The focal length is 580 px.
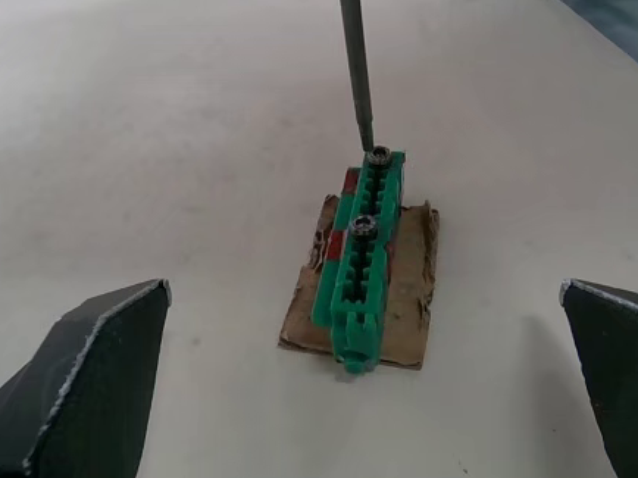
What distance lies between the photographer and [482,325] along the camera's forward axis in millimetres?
109

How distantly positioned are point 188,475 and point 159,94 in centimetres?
11.5

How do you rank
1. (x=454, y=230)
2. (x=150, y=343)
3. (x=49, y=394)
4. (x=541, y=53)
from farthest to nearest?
(x=541, y=53) → (x=454, y=230) → (x=150, y=343) → (x=49, y=394)

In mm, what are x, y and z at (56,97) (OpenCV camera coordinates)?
(-79, -42, 176)

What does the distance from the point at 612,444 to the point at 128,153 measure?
12.9cm

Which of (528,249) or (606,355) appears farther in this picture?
(528,249)

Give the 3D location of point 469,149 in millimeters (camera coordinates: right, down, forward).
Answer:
(37, -22, 142)

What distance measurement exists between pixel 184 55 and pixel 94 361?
138 mm

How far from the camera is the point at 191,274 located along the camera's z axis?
4.89 inches

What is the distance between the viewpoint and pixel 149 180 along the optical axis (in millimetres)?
146

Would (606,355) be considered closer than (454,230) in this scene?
Yes

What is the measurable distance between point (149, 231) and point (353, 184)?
0.049m

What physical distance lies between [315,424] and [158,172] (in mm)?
80

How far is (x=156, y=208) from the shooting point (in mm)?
139

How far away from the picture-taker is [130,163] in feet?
0.498

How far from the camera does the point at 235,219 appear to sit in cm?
13.4

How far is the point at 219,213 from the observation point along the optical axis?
13.6 cm

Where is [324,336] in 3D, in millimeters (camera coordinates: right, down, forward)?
(1, 18, 110)

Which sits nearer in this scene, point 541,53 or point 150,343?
point 150,343

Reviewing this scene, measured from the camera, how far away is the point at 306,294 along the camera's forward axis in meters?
0.117

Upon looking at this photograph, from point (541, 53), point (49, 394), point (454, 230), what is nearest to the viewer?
point (49, 394)

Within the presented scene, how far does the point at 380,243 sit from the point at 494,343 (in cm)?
2.8

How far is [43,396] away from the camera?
0.063m
